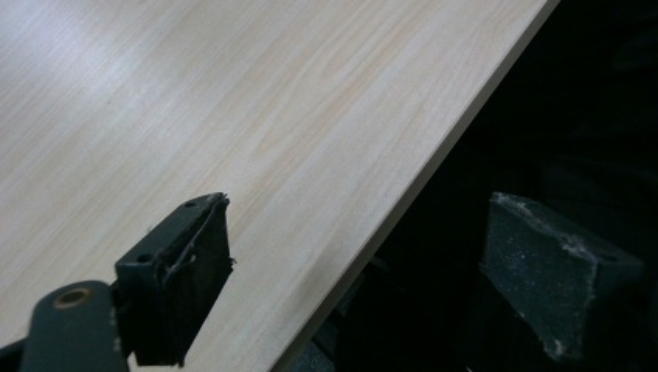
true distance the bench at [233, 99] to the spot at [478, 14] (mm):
123
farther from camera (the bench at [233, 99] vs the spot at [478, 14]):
bench at [233, 99]
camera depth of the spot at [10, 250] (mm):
177
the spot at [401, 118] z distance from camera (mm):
140
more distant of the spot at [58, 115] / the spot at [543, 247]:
spot at [58, 115]
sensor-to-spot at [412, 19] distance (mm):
160
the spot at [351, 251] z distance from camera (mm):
124
